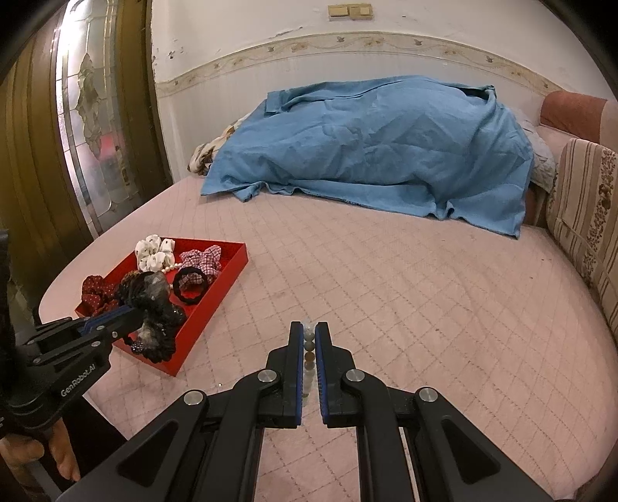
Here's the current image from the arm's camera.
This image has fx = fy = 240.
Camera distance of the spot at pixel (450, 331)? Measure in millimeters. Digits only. 256
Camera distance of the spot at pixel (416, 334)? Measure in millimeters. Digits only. 263
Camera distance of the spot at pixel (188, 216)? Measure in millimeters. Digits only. 579
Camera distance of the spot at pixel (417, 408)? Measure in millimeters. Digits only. 61
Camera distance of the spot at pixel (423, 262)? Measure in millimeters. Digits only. 374
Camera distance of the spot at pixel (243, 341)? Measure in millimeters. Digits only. 268
